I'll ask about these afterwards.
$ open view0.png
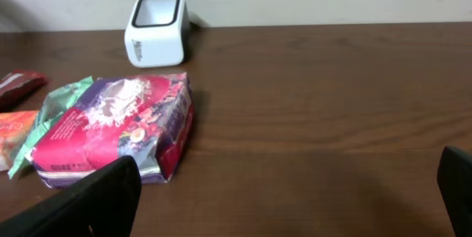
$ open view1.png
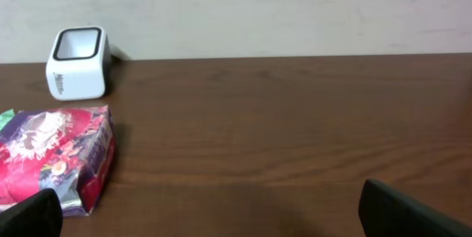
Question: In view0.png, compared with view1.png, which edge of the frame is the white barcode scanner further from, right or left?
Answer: left

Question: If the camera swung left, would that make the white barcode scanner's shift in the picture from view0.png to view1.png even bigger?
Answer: no

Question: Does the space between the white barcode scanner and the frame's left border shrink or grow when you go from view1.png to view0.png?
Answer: grow

